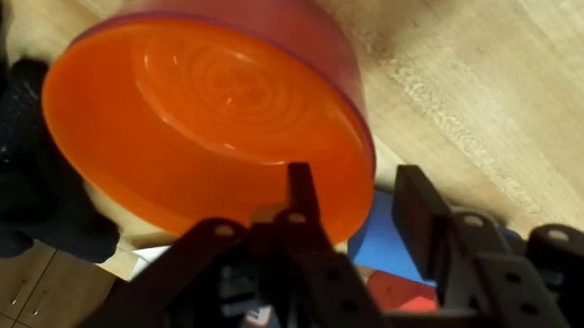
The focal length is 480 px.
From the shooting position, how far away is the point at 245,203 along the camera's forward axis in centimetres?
21.5

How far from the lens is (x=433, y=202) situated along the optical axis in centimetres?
14.2

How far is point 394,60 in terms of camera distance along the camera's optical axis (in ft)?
0.614

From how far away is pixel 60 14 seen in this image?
20.5cm

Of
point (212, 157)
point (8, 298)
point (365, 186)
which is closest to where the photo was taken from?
point (365, 186)

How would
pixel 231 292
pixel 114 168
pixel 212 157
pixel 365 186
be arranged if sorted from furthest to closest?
pixel 212 157 > pixel 114 168 > pixel 365 186 > pixel 231 292

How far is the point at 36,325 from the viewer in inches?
90.94

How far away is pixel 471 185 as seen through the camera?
0.237 meters

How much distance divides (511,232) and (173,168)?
0.169 metres

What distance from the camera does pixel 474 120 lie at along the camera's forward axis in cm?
20.3

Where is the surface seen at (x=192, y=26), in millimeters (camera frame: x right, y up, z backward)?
(-25, 35, -121)

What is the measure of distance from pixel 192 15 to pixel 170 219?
107 millimetres

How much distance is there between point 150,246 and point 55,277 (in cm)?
235.5

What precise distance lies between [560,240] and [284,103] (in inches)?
4.43

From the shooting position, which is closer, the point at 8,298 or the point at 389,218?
the point at 389,218

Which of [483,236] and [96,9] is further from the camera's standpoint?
[96,9]

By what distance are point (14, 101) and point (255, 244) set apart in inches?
6.56

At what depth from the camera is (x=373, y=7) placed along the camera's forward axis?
0.560 ft

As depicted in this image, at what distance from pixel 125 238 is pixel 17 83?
0.626 feet

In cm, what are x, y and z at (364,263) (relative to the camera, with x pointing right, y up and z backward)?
(3.5, -4.8, -24.1)

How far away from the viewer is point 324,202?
7.36 inches

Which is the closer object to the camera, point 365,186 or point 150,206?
point 365,186

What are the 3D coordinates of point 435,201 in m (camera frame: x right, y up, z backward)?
(0.041, -0.011, -0.142)
